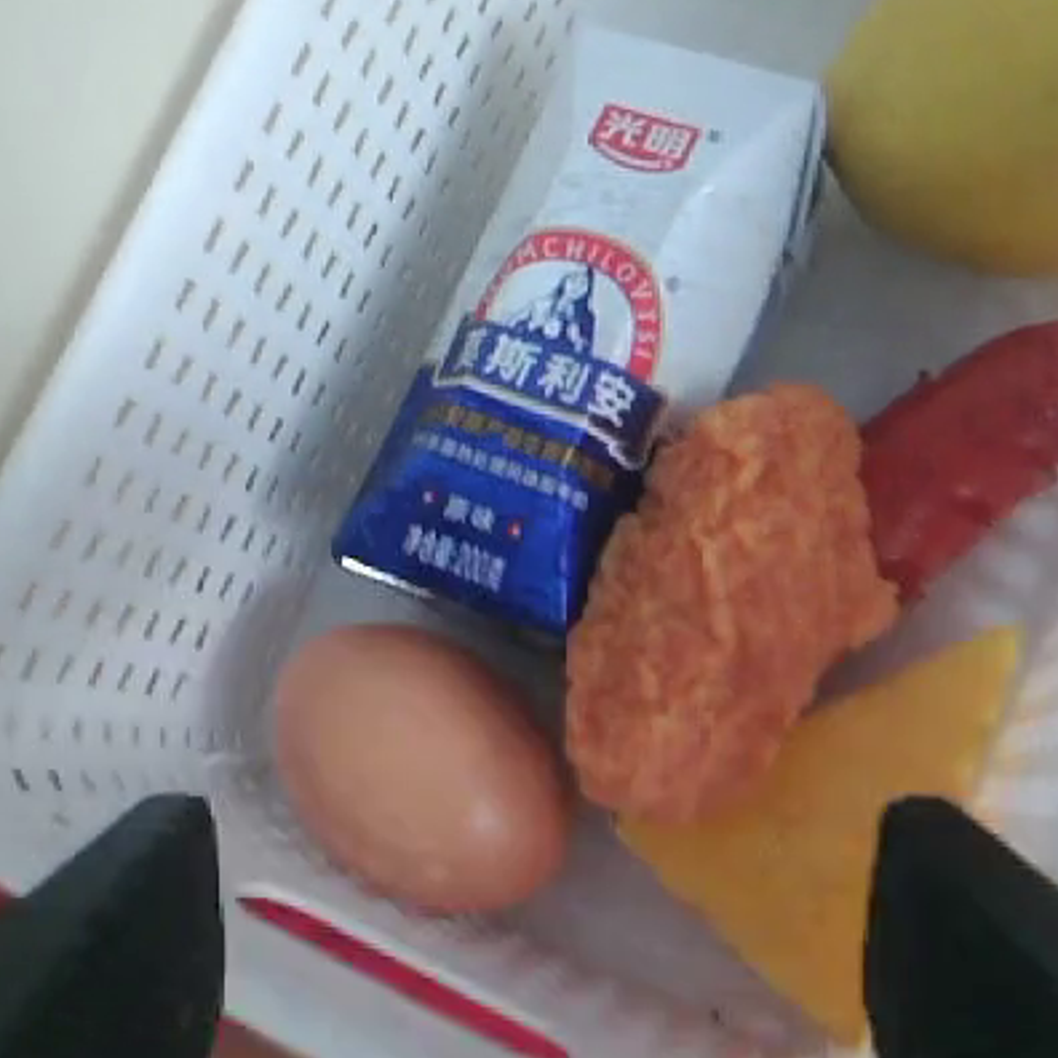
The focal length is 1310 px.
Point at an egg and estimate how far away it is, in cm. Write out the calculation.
Pixel: (423, 776)
Opposite edges: (324, 634), (511, 904)
Size in pixels = √((511 − 324)² + (904 − 634)²) = 328 px
Physical size ≈ 5.5 cm
Distance from the camera = focal length × physical size / size in pixels = 1310 × 5.5 / 328 = 22.0 cm
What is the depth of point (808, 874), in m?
0.19
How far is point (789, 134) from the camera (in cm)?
20.9
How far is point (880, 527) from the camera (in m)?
0.21
